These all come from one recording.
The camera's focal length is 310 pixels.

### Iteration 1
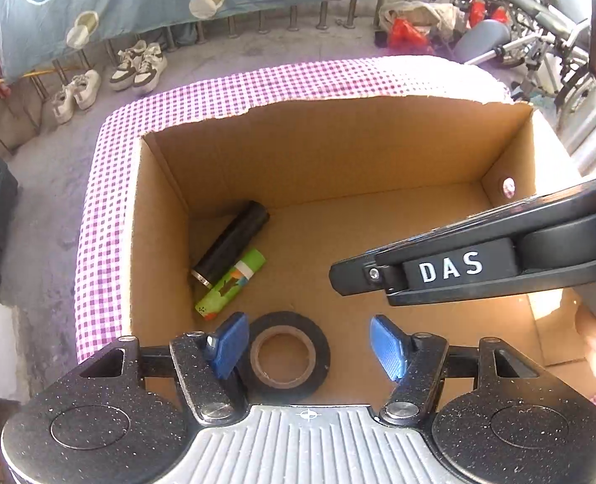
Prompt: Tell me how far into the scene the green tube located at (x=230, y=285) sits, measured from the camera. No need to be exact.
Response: 22 cm.

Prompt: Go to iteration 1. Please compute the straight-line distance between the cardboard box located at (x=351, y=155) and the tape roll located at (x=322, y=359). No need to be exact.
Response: 15 cm.

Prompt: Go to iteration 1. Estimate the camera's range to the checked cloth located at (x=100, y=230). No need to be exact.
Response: 25 cm.


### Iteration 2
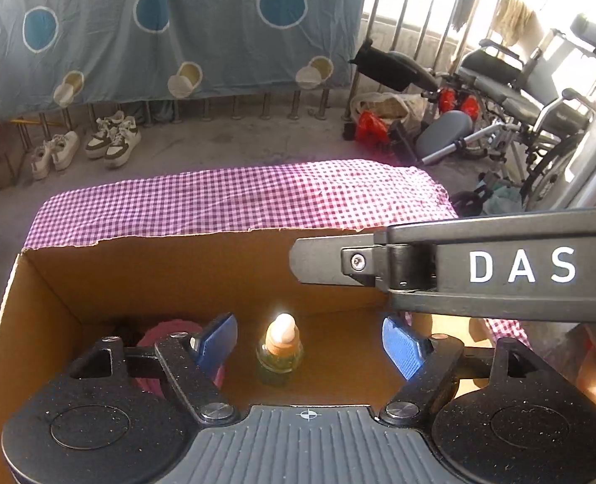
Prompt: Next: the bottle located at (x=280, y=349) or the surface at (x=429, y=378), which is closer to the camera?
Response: The surface at (x=429, y=378).

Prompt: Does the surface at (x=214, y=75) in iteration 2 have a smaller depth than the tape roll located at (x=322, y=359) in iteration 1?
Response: No.

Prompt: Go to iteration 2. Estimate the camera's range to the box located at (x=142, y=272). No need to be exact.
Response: 20 cm.

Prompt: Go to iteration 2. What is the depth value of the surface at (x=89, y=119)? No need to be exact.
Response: 113 cm.

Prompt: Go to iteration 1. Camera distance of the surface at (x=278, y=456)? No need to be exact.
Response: 5 cm.

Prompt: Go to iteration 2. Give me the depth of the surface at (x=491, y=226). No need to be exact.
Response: 6 cm.

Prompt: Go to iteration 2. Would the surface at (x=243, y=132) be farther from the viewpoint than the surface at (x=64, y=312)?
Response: Yes.

